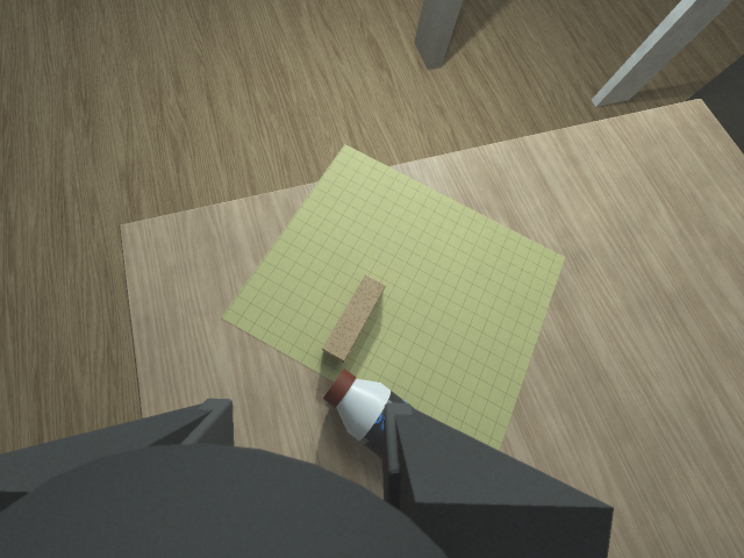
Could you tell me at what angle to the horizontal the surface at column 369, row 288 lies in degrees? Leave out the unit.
0

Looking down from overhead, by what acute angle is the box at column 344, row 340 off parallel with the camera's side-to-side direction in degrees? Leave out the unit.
62

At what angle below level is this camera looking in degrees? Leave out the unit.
72

